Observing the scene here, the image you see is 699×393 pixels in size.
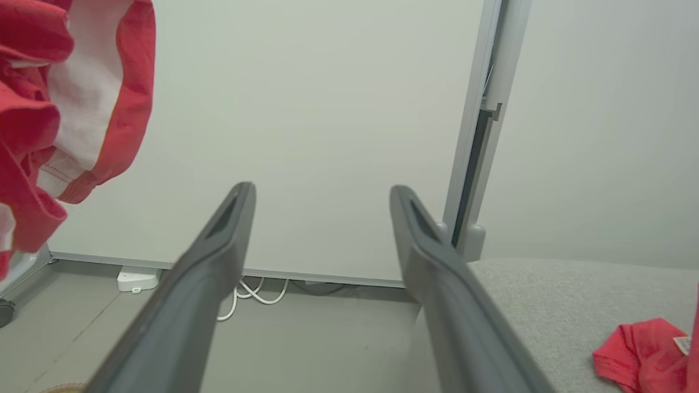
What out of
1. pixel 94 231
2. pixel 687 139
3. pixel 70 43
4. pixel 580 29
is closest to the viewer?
pixel 70 43

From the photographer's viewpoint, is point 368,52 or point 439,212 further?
point 439,212

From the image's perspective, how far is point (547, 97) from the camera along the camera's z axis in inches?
24.96

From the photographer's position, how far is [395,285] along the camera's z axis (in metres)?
0.825

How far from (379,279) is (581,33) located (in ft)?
2.047

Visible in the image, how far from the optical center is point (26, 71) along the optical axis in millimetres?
130

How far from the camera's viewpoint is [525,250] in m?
0.783

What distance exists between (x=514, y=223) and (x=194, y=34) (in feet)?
2.442

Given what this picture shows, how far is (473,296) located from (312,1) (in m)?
0.616

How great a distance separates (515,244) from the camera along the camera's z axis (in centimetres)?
77.7

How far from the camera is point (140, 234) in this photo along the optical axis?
0.770 m

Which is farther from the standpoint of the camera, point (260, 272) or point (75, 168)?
point (260, 272)

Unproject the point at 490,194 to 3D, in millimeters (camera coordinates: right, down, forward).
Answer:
(290, -6, 725)

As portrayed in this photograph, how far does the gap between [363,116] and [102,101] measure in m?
0.512

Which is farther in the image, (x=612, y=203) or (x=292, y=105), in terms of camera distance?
(x=612, y=203)

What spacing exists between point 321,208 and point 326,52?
319mm

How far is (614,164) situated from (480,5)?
0.413 m

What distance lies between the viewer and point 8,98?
0.351ft

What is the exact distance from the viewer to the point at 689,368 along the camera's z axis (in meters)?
0.235

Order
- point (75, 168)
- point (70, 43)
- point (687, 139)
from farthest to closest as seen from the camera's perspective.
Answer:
point (687, 139) > point (75, 168) > point (70, 43)

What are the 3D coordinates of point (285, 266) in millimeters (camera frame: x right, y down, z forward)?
(-152, 165, 804)

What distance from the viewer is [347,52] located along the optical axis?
60.2 centimetres

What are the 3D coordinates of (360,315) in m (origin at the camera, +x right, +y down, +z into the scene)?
(0.024, 0.277, 0.814)
